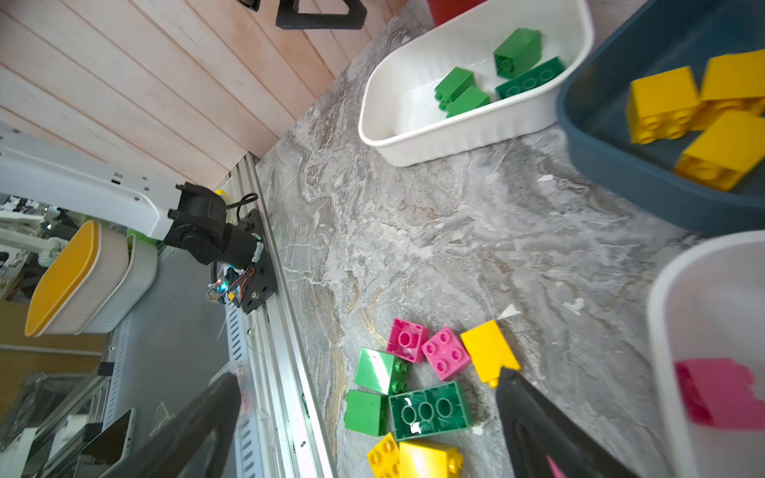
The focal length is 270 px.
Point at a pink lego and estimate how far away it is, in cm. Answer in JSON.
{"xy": [447, 355], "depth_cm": 23.4}
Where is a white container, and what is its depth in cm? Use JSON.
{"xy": [474, 32], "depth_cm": 34.2}
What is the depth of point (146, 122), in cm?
56.8
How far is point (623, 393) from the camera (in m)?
0.183
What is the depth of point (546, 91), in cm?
23.3
